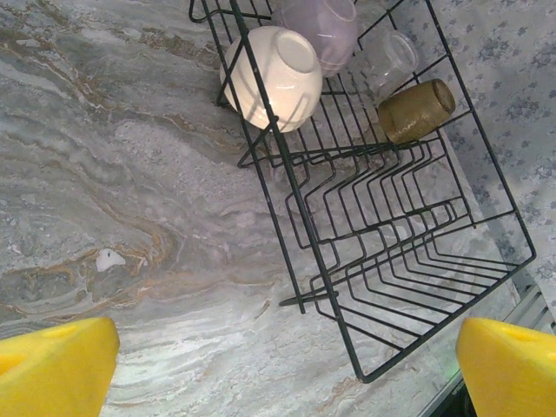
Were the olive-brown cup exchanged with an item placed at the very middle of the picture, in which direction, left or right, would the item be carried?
Right
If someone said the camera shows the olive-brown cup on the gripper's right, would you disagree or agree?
Agree
